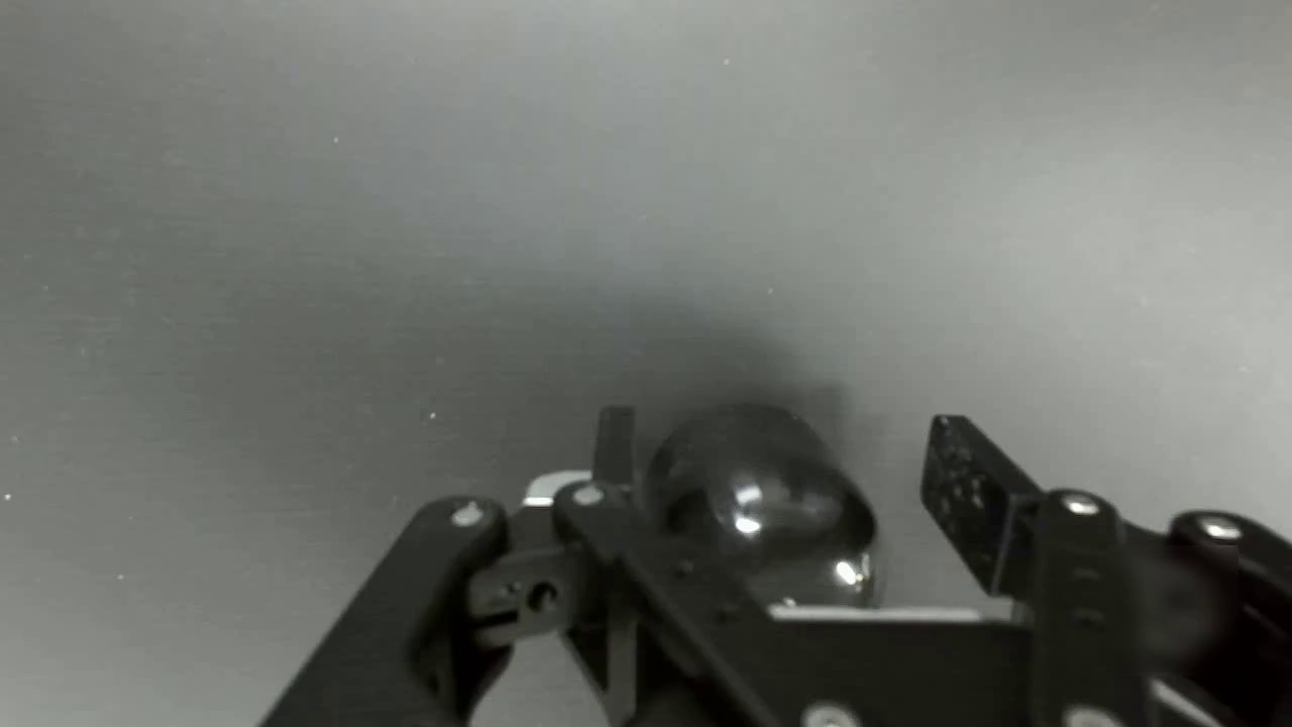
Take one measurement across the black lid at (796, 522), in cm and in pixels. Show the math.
True size ≈ 5.9 cm
Edges: (672, 431), (872, 577)
Size in the image = sqrt((872 - 672)^2 + (577 - 431)^2) = 248 px
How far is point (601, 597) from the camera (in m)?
0.105
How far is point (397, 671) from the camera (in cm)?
8.2
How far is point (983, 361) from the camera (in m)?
0.192
